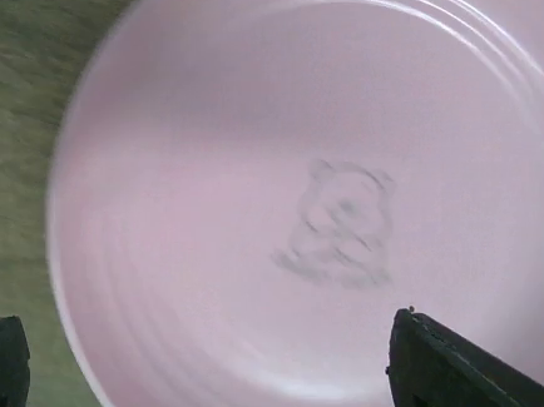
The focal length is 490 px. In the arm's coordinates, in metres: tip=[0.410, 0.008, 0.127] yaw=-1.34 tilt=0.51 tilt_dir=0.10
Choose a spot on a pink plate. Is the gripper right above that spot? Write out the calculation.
Pink plate: at (339, 187)
Spot straight below the gripper: (193, 280)
Offset right in the picture ≈ 0.053 m
Offset up in the picture ≈ 0.032 m
Picture right, in the arm's axes = (cos(yaw), sin(yaw)) = (cos(-1.34), sin(-1.34)) = (0.229, -0.973)
Picture up, in the arm's axes = (-sin(yaw), cos(yaw)) = (0.973, 0.229)
Move = offset right * picture right + offset up * picture up = 0.053 * (0.229, -0.973) + 0.032 * (0.973, 0.229) = (0.043, -0.044) m
Target = tip + move = (0.410, 0.008) + (0.043, -0.044) = (0.453, -0.036) m
Length of the move = sqrt(0.043^2 + (-0.044)^2) = 0.062 m
Lined up (within 0.02 m)? 0.062 >= 0.02, so no
